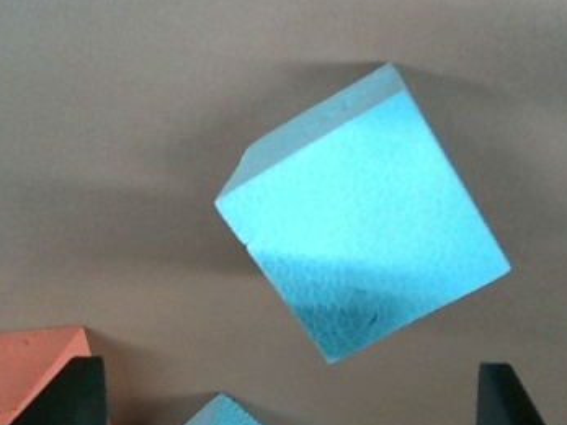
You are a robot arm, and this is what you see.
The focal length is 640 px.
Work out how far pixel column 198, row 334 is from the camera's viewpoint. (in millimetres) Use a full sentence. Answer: Looking through the camera, pixel column 198, row 334 is about 260 mm away.
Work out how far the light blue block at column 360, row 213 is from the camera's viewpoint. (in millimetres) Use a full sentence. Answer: Looking through the camera, the light blue block at column 360, row 213 is about 167 mm away.
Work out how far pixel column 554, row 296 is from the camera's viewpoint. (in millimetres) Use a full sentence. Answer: Looking through the camera, pixel column 554, row 296 is about 239 mm away.
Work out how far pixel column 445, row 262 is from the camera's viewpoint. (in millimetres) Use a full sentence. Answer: Looking through the camera, pixel column 445, row 262 is about 169 mm away.
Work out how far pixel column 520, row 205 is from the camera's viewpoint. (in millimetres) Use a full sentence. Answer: Looking through the camera, pixel column 520, row 205 is about 227 mm away.
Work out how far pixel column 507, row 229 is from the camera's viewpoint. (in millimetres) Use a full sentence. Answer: Looking through the camera, pixel column 507, row 229 is about 231 mm away.
